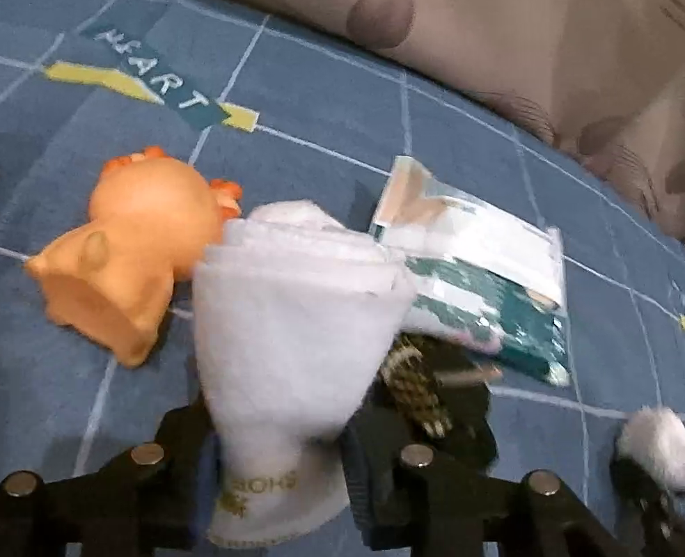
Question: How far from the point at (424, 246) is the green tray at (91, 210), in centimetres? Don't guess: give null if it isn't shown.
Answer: null

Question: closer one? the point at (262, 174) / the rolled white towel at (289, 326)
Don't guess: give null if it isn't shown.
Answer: the rolled white towel at (289, 326)

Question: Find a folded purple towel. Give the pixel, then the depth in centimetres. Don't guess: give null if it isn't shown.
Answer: null

